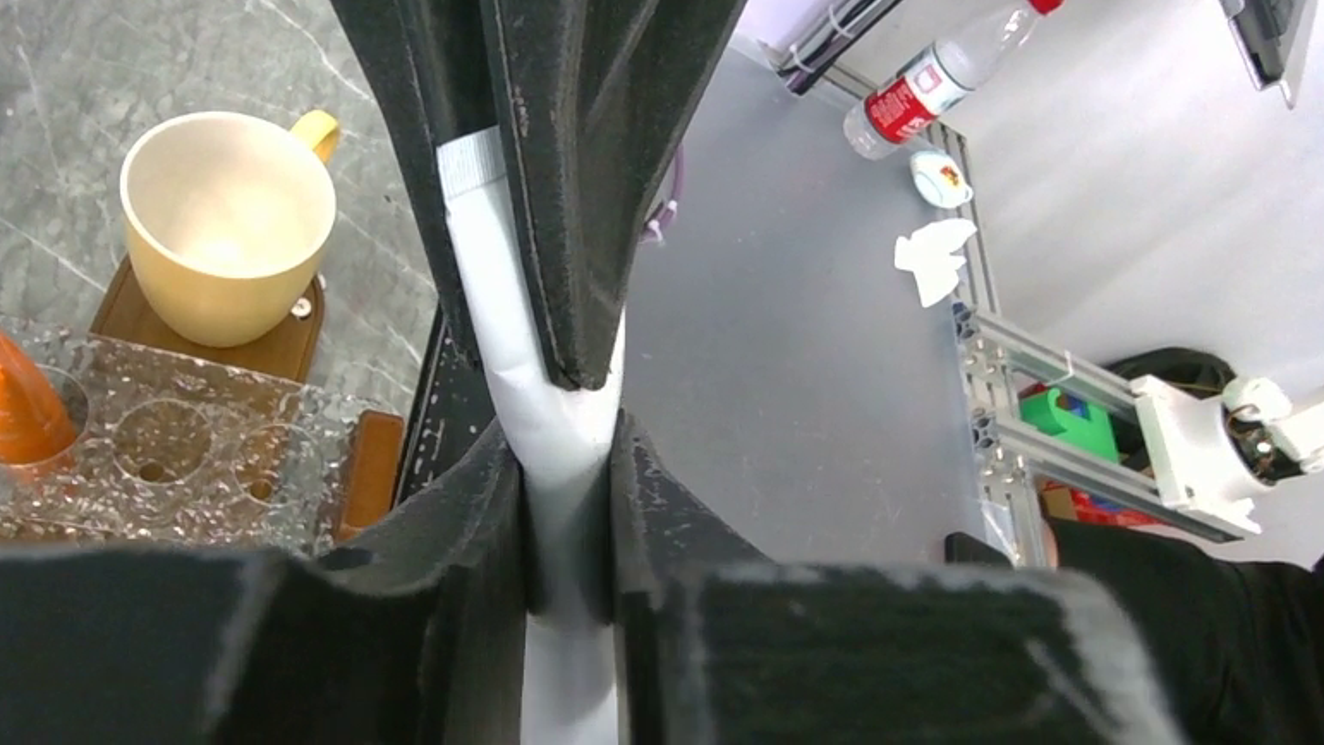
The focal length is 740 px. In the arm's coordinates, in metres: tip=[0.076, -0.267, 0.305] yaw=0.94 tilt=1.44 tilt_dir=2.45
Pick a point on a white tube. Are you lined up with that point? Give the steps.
White tube: pixel (558, 423)
Where the gripper would land if lowered straight down: (331, 630)
Error right in the picture ≈ -0.018 m, after correcting for the viewing angle (in raw pixels, the point is right of the landing spot)
Error up in the picture ≈ -0.017 m, after correcting for the viewing angle (in raw pixels, the point is above the landing spot)
Picture right, in the arm's axes = (cos(yaw), sin(yaw)) = (cos(0.94), sin(0.94)) = (0.590, 0.808)
Picture up, in the arm's axes = (-sin(yaw), cos(yaw)) = (-0.808, 0.590)
Move = error right × picture right + error up × picture up = -0.018 × (0.590, 0.808) + (-0.017) × (-0.808, 0.590) = (0.003, -0.025) m
Target = tip + move = (0.076, -0.267) + (0.003, -0.025) = (0.079, -0.292) m
Distance to move = √(0.003² + (-0.025)²) = 0.025 m
Lined up (within 0.02 m)? 0.025 ≥ 0.02, so no
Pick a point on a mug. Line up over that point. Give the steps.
Mug: pixel (229, 199)
Where the gripper would land if lowered straight down: (331, 630)
Error right in the picture ≈ -0.099 m
Error up in the picture ≈ 0.181 m
Picture right, in the arm's axes = (cos(yaw), sin(yaw)) = (cos(0.94), sin(0.94)) = (0.590, 0.808)
Picture up, in the arm's axes = (-sin(yaw), cos(yaw)) = (-0.808, 0.590)
Move = error right × picture right + error up × picture up = -0.099 × (0.590, 0.808) + 0.181 × (-0.808, 0.590) = (-0.205, 0.027) m
Target = tip + move = (0.076, -0.267) + (-0.205, 0.027) = (-0.129, -0.240) m
Distance to move = √((-0.205)² + 0.027²) = 0.207 m
Lined up before moving (within 0.02 m)? 0.207 ≥ 0.02, so no
